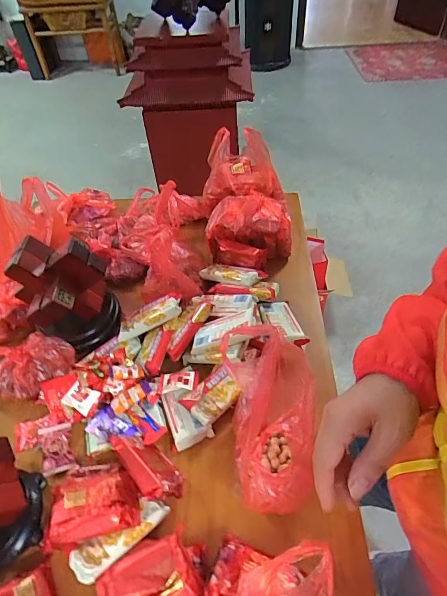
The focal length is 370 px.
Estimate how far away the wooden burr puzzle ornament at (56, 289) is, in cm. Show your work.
Endpoints: (28, 235), (86, 355)
Real size ≈ 26.0 cm
Size in pixels = √((86 − 28)² + (355 − 235)²) = 133 px
Depth = focal length × real size / size in pixels = 370 × 26.0 / 133 = 72.3 cm
